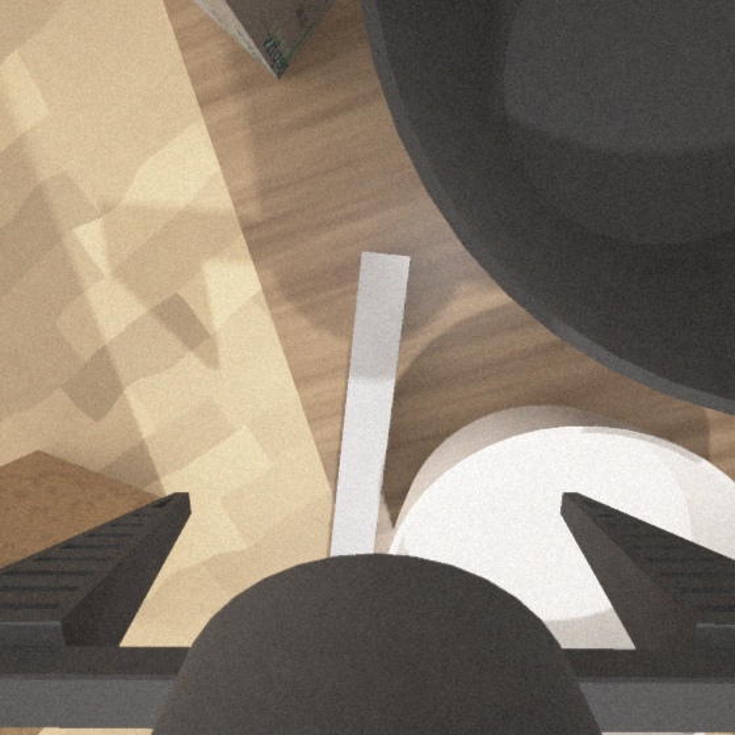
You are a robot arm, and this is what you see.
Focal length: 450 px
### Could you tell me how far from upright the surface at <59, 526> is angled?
0°

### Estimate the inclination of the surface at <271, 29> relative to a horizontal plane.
90°

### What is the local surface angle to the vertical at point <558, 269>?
27°

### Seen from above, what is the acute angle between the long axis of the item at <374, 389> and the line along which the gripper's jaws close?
83°

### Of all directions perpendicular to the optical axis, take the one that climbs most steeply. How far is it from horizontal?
12°

